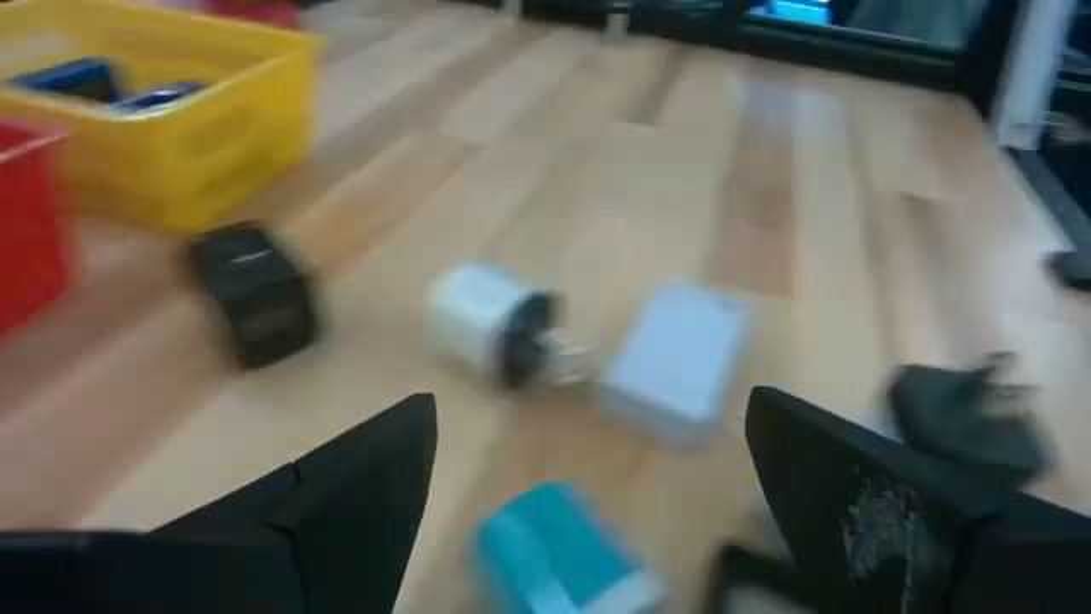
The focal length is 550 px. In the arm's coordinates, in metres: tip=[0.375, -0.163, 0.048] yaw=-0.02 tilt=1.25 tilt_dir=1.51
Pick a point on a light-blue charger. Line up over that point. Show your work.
Light-blue charger: pixel (554, 546)
Going straight down, the gripper lands at: (572, 511)
Gap right in the image ≈ -0.005 m
Gap up in the image ≈ -0.009 m
Image right, in the arm's axes = (cos(yaw), sin(yaw)) = (cos(-0.02), sin(-0.02)) = (1.000, -0.020)
Image up, in the arm's axes = (-sin(yaw), cos(yaw)) = (0.020, 1.000)
Move = gap right * image right + gap up * image up = -0.005 * (1.000, -0.020) + (-0.009) * (0.020, 1.000) = (-0.005, -0.009) m
New position = tip + move = (0.375, -0.163) + (-0.005, -0.009) = (0.370, -0.172) m
Distance to move = sqrt((-0.005)^2 + (-0.009)^2) = 0.010 m
Already lined up (within 0.02 m)? 0.010 < 0.02, so yes
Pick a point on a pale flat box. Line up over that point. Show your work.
Pale flat box: pixel (677, 357)
Going straight down, the gripper lands at: (572, 511)
Gap right in the image ≈ 0.041 m
Gap up in the image ≈ 0.069 m
Image right, in the arm's axes = (cos(yaw), sin(yaw)) = (cos(-0.02), sin(-0.02)) = (1.000, -0.020)
Image up, in the arm's axes = (-sin(yaw), cos(yaw)) = (0.020, 1.000)
Move = gap right * image right + gap up * image up = 0.041 * (1.000, -0.020) + 0.069 * (0.020, 1.000) = (0.042, 0.068) m
New position = tip + move = (0.375, -0.163) + (0.042, 0.068) = (0.417, -0.095) m
Distance to move = sqrt(0.042^2 + 0.068^2) = 0.080 m
Already lined up (within 0.02 m)? 0.080 >= 0.02, so no
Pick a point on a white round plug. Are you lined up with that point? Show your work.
White round plug: pixel (486, 319)
Going straight down, the gripper lands at: (572, 511)
Gap right in the image ≈ -0.026 m
Gap up in the image ≈ 0.065 m
Image right, in the arm's axes = (cos(yaw), sin(yaw)) = (cos(-0.02), sin(-0.02)) = (1.000, -0.020)
Image up, in the arm's axes = (-sin(yaw), cos(yaw)) = (0.020, 1.000)
Move = gap right * image right + gap up * image up = -0.026 * (1.000, -0.020) + 0.065 * (0.020, 1.000) = (-0.025, 0.066) m
New position = tip + move = (0.375, -0.163) + (-0.025, 0.066) = (0.350, -0.097) m
Distance to move = sqrt((-0.025)^2 + 0.066^2) = 0.071 m
Lined up (within 0.02 m)? 0.071 >= 0.02, so no
